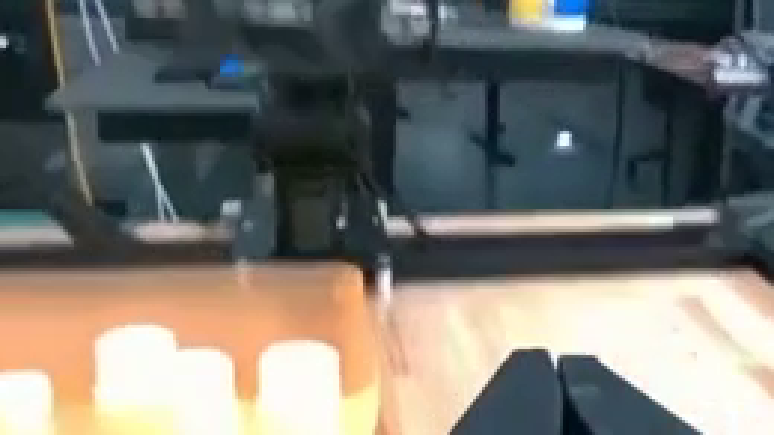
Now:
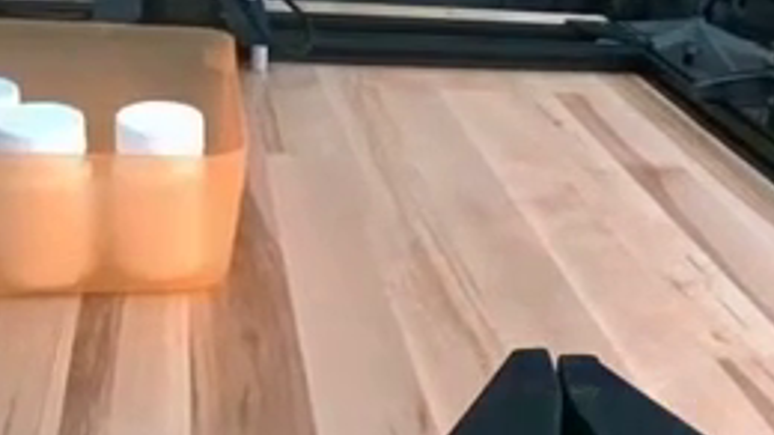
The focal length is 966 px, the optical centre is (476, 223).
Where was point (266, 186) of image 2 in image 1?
[395, 411]
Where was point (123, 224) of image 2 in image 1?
out of view
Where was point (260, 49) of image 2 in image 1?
[384, 272]
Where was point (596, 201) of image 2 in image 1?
[716, 407]
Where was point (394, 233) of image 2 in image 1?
out of view
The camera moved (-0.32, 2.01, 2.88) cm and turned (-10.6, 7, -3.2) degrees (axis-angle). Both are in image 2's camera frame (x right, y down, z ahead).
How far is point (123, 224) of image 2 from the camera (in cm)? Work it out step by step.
In image 1: out of view, so can't triangulate
Depth by eye ≈ 40.4 cm
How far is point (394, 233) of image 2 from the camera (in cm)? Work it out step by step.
In image 1: out of view, so can't triangulate
Depth by eye ≈ 50.6 cm
